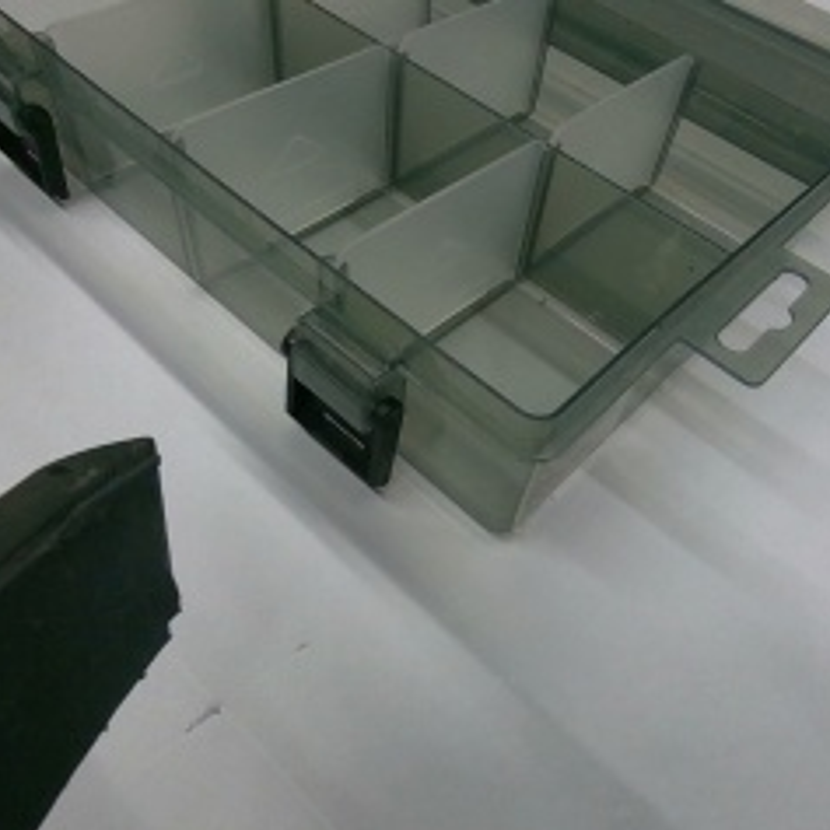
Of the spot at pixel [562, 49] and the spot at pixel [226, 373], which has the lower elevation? The spot at pixel [226, 373] is lower.
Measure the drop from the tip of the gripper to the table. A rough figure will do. The drop is 0.04 m.
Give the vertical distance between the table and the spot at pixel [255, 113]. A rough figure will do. It's 0.04 m up.
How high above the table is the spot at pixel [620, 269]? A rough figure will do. It's 0.02 m up.
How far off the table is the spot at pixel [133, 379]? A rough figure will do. Its height is 0.00 m.
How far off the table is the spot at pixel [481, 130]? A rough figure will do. It's 0.03 m up.
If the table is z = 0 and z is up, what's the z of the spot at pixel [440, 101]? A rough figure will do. Its height is 0.04 m.
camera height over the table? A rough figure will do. It's 0.14 m up.
